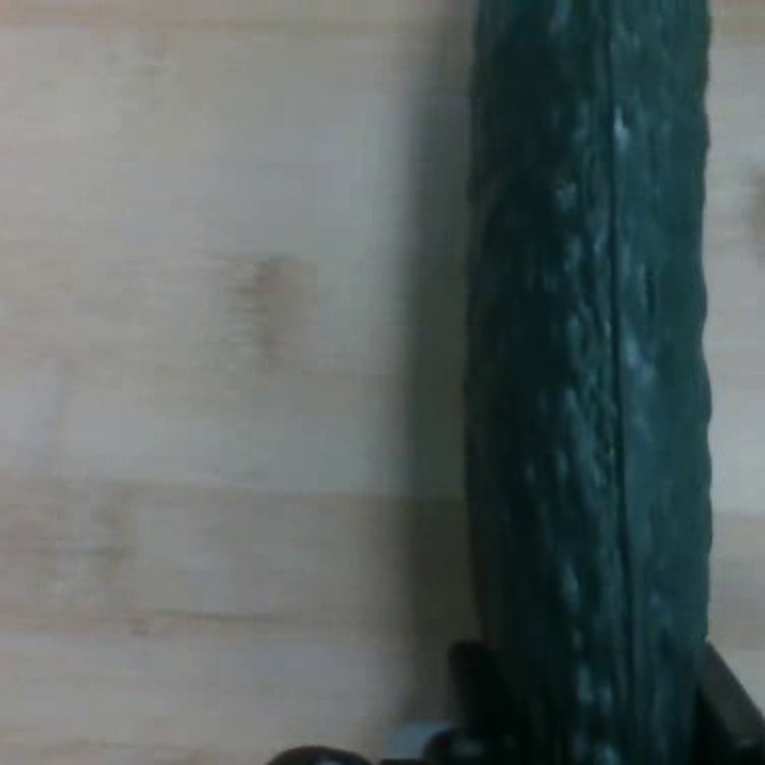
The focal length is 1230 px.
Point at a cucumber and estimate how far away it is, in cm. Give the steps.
Location: (589, 477)
Endpoints: (467, 448), (707, 446)
Span in the image = √((707 - 467)² + (448 - 446)²) = 240 px
Real span ≈ 3.2 cm
Distance from the camera = focal length × real span / span in the image = 1230 × 3.2 / 240 = 16.4 cm
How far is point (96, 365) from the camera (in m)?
0.232
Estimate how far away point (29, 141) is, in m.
0.243
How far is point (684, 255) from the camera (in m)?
0.168
